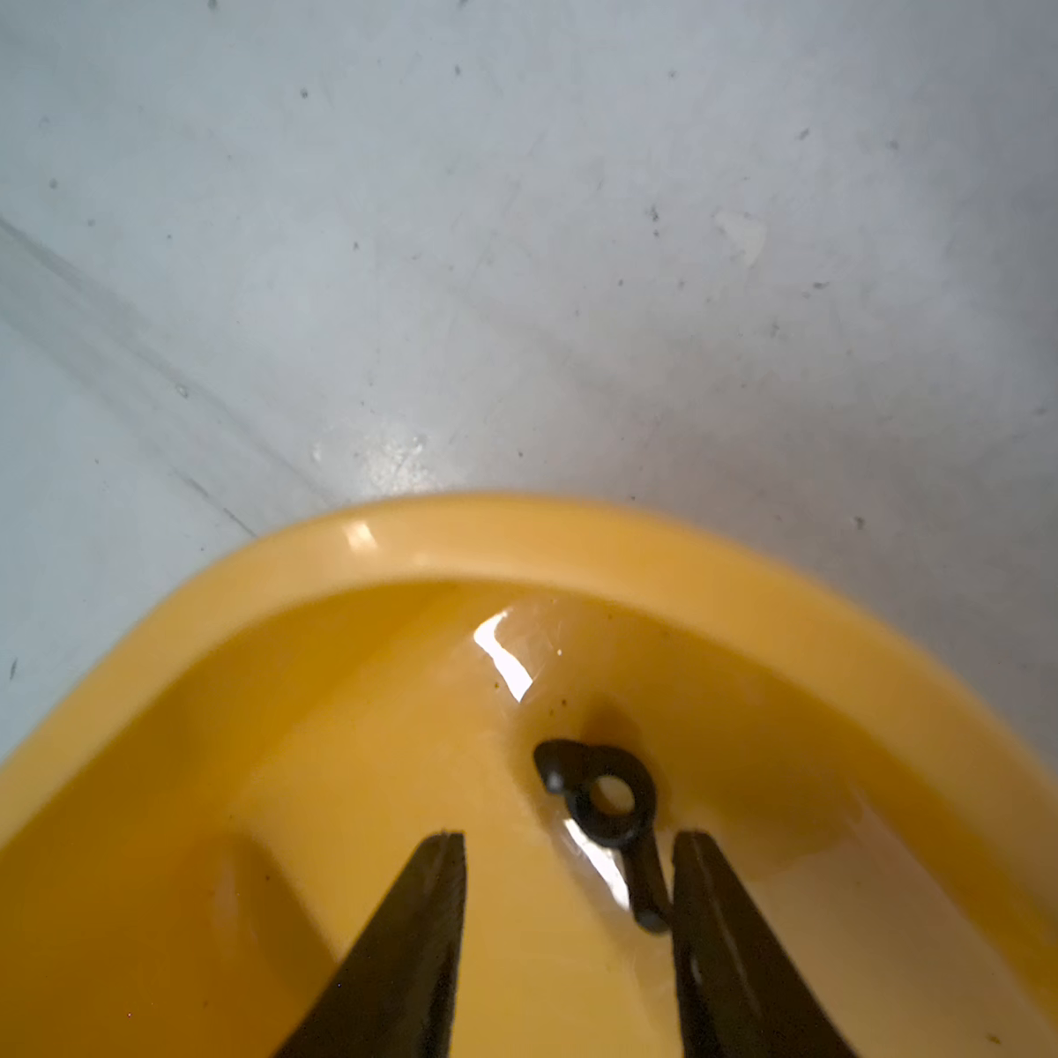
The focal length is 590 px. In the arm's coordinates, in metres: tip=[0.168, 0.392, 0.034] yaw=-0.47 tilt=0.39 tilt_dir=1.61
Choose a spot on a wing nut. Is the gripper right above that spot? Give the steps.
Wing nut: pixel (605, 808)
Going straight down, the gripper lands at: (589, 823)
Gap right in the picture ≈ 0.003 m
Gap up in the picture ≈ 0.001 m
Picture right, in the arm's axes = (cos(yaw), sin(yaw)) = (cos(-0.47), sin(-0.47)) = (0.892, -0.453)
Picture up, in the arm's axes = (-sin(yaw), cos(yaw)) = (0.453, 0.892)
Move = gap right * picture right + gap up * picture up = 0.003 * (0.892, -0.453) + 0.001 * (0.453, 0.892) = (0.003, 0.000) m
New position = tip + move = (0.168, 0.392) + (0.003, 0.000) = (0.171, 0.392) m
Length of the move = sqrt(0.003^2 + 0.000^2) = 0.003 m
Lined up (within 0.02 m)? 0.003 < 0.02, so yes
